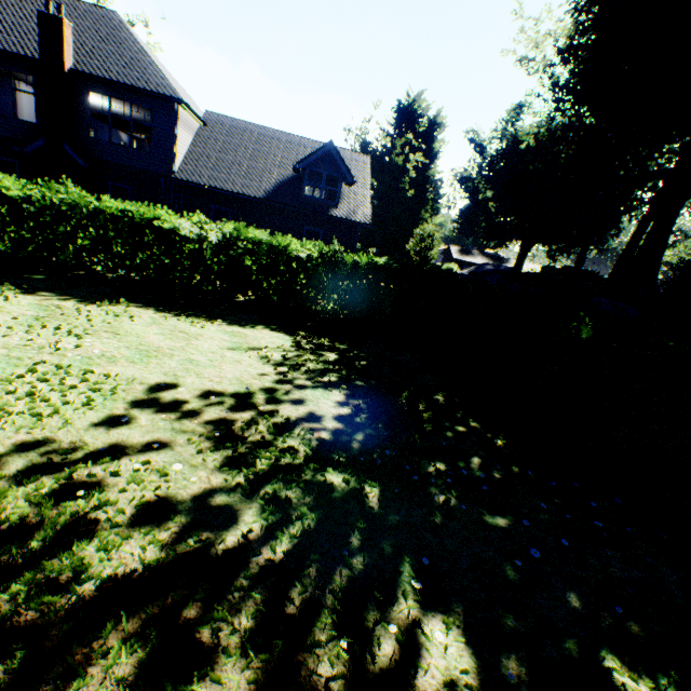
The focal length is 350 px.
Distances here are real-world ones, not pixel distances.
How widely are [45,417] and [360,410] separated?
4443mm

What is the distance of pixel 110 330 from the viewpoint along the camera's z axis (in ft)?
23.1

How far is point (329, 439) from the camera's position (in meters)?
5.08

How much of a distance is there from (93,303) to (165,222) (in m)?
3.09

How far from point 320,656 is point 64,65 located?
2302cm

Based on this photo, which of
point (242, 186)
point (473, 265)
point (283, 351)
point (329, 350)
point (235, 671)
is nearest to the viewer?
point (235, 671)

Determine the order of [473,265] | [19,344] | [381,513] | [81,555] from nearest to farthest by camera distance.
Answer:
[81,555]
[381,513]
[19,344]
[473,265]

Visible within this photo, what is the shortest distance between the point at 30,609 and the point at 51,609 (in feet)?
0.61

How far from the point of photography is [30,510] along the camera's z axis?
3.15 meters

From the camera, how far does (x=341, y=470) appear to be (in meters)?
4.44

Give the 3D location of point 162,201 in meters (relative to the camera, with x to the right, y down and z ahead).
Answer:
(-9.58, -7.55, 18.09)

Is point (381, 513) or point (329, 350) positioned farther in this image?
point (329, 350)

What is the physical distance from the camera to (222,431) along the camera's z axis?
4.74 meters

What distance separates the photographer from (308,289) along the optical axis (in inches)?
426

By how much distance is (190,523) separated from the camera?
3.22 m

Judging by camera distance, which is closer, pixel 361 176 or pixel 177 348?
pixel 177 348

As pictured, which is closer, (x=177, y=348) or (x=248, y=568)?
(x=248, y=568)

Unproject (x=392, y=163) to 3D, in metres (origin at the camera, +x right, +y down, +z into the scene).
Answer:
(5.99, -23.22, 44.09)

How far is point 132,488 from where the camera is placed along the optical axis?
11.4 ft

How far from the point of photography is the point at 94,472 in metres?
3.70

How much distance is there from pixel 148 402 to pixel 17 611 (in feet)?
9.67

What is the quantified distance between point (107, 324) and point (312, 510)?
6.33 meters

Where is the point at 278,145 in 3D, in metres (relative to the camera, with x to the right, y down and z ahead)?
(-4.15, -12.31, 21.23)
